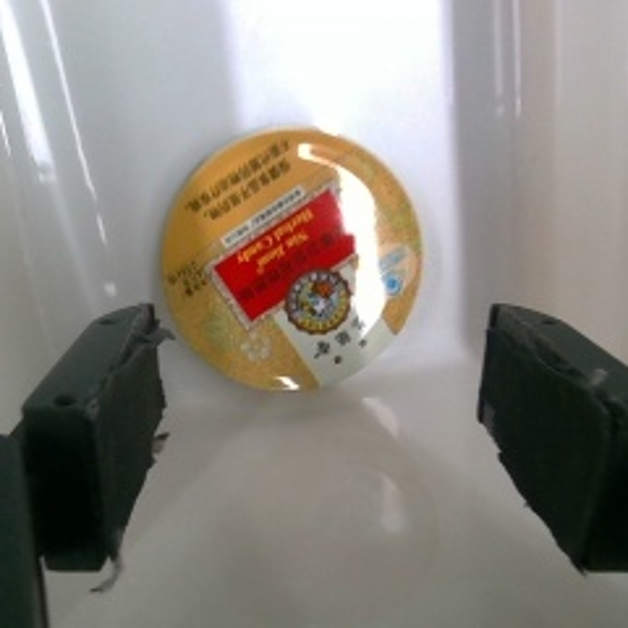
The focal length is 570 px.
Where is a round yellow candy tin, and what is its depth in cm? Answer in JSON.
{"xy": [291, 242], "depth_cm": 14.5}
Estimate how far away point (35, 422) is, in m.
0.070
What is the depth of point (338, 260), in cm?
14.7
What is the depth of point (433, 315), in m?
0.182
